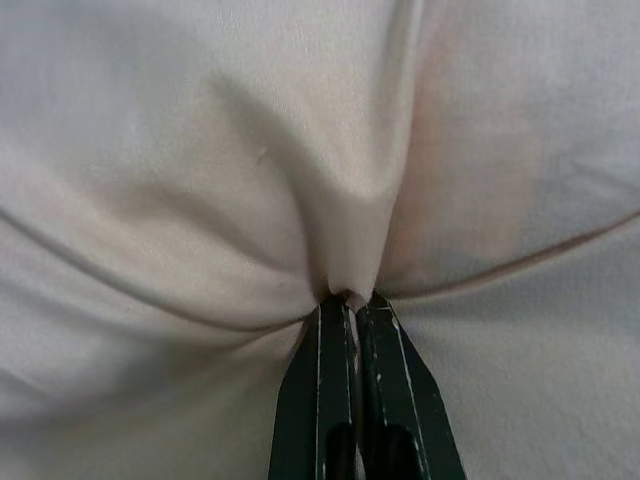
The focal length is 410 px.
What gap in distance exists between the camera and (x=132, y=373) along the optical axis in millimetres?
91

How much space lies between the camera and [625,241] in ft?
0.249

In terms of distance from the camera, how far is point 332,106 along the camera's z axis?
7.5cm

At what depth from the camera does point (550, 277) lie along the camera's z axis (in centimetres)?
8.0

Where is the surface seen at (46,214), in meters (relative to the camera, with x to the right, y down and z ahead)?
(-0.056, -0.005, 0.082)

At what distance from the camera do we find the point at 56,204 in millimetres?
82

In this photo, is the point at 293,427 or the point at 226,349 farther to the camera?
the point at 226,349

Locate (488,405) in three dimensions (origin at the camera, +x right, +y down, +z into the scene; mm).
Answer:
(33, 33, 81)

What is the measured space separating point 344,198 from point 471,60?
34mm

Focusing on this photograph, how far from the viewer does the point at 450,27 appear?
0.237 ft

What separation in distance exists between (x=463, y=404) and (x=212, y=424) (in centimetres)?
5.7

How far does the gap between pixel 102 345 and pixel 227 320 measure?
1.09 inches

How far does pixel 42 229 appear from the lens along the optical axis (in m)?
0.082

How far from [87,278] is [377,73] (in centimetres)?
7.0

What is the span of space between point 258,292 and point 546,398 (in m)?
0.061

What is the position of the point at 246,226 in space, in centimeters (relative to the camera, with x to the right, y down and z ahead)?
(-1.6, -0.3, 8.3)

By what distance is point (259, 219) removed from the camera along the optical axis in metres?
0.083

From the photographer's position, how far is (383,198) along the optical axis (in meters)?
0.078

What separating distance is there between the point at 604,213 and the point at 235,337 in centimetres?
7.8
